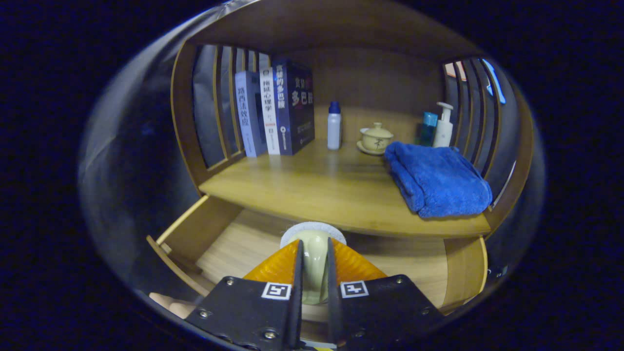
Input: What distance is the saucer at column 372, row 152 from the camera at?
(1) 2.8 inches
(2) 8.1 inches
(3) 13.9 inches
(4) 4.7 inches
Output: 3
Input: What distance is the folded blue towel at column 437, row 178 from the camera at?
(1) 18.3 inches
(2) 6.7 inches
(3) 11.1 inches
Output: 2
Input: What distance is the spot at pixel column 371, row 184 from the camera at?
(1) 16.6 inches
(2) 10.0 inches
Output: 2
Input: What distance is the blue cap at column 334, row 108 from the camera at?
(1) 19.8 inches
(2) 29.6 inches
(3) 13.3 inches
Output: 3
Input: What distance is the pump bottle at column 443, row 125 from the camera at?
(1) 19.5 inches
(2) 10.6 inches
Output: 2
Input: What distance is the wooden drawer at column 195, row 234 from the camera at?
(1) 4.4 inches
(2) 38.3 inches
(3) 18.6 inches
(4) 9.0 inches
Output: 4
